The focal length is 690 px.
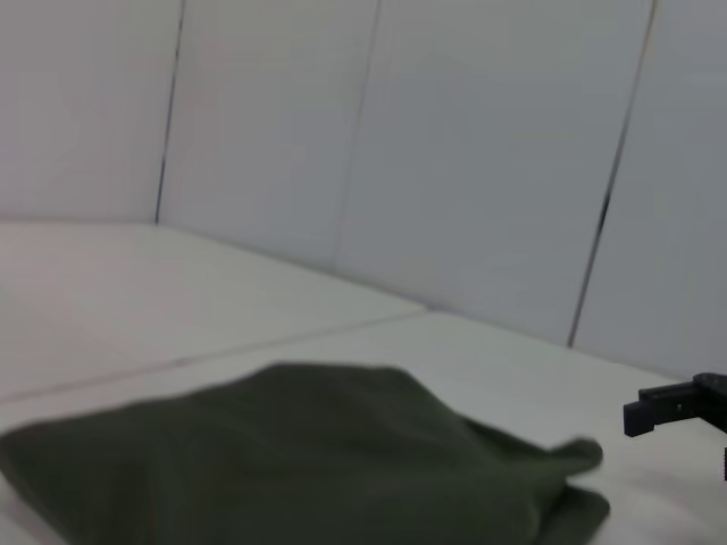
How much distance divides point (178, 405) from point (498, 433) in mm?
223

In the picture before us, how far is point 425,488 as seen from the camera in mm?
402

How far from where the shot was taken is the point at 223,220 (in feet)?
3.733

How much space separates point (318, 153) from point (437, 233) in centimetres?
22.9

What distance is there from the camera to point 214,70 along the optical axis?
112.5 centimetres

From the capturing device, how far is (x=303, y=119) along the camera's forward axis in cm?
104.6

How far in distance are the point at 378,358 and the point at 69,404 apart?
307mm

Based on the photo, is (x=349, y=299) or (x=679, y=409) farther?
(x=349, y=299)

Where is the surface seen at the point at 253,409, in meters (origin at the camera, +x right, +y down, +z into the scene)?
(-0.070, 0.092, 0.480)

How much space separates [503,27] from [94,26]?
594mm

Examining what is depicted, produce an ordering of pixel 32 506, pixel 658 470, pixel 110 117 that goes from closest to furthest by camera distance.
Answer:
1. pixel 32 506
2. pixel 658 470
3. pixel 110 117

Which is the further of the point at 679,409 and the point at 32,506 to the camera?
the point at 679,409

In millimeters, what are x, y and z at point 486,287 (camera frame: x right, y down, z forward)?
(173, 15, 912)

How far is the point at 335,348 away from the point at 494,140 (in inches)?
15.06

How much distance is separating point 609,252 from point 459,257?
0.191 meters

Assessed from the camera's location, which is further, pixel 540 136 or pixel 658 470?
pixel 540 136

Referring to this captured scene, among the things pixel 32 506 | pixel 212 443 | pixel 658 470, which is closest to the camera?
pixel 32 506

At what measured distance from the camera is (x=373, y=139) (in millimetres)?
987

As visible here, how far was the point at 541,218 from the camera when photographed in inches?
34.24

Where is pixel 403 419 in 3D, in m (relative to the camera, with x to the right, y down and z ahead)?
(0.035, 0.103, 0.500)

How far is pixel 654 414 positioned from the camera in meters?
0.461

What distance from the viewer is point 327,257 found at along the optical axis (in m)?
1.039

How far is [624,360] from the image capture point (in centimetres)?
82.9
